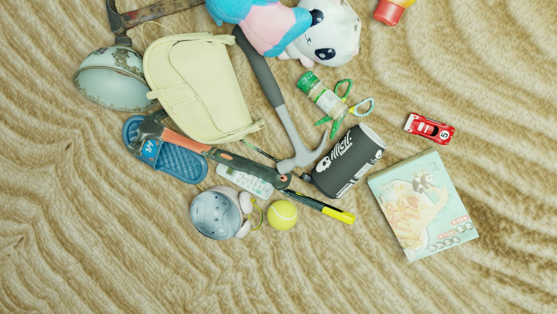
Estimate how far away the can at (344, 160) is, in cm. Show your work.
Edge pixels: (375, 133), (318, 190)
Physical size across the line of sight ≈ 15.8 cm
Size in pixels = sqrt((375 - 318)^2 + (190 - 133)^2) = 81 px
Focal length ≈ 400 px
Depth = focal length * physical size / size in pixels = 400 * 15.8 / 81 = 78.0 cm
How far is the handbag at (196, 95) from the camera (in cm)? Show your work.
Edge pixels: (147, 46), (262, 126)
Physical size across the line of sight ≈ 27.2 cm
Size in pixels = sqrt((262 - 147)^2 + (126 - 46)^2) = 140 px
Depth = focal length * physical size / size in pixels = 400 * 27.2 / 140 = 77.7 cm
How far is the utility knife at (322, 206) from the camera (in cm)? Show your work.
Edge pixels: (281, 191), (354, 220)
Physical size across the line of sight ≈ 16.7 cm
Size in pixels = sqrt((354 - 281)^2 + (220 - 191)^2) = 79 px
Depth = focal length * physical size / size in pixels = 400 * 16.7 / 79 = 84.6 cm
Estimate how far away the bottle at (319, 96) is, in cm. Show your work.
Edge pixels: (301, 76), (344, 116)
Physical size across the line of sight ≈ 11.3 cm
Size in pixels = sqrt((344 - 301)^2 + (116 - 76)^2) = 59 px
Depth = focal length * physical size / size in pixels = 400 * 11.3 / 59 = 76.6 cm
